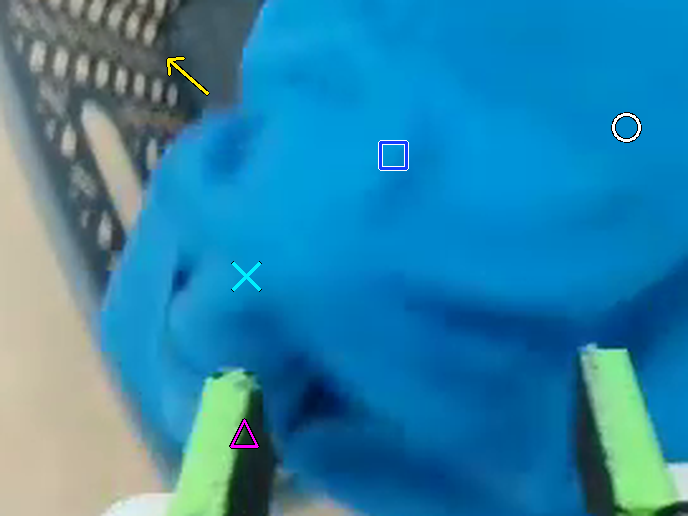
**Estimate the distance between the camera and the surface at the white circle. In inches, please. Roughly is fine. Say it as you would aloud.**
six inches

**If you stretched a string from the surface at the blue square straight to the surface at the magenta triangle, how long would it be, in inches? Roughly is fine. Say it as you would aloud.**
two inches

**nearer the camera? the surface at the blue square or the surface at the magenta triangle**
the surface at the magenta triangle

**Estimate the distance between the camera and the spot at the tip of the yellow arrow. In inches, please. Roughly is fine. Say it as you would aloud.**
fifteen inches

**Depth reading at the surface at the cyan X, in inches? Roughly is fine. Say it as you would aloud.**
seven inches

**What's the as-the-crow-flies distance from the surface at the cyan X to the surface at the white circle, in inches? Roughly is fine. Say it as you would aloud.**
three inches

